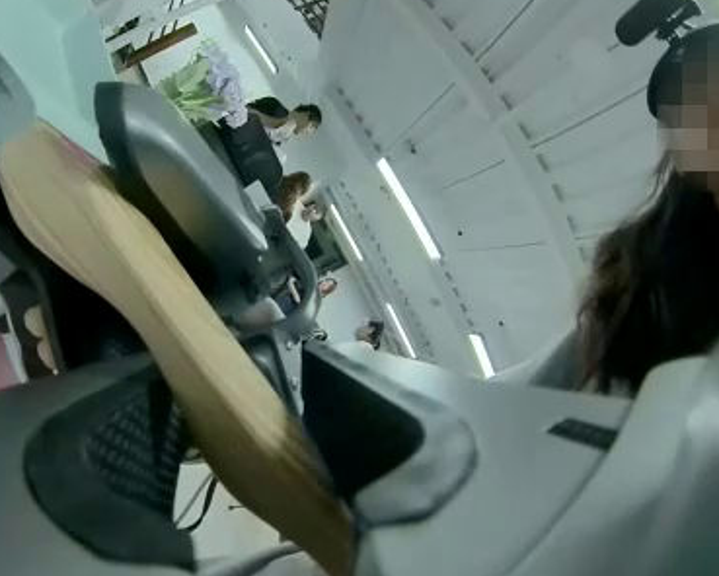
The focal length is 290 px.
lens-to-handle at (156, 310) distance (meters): 0.07
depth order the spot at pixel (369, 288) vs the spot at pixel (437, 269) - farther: spot at pixel (369, 288)
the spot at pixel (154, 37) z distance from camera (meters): 2.27
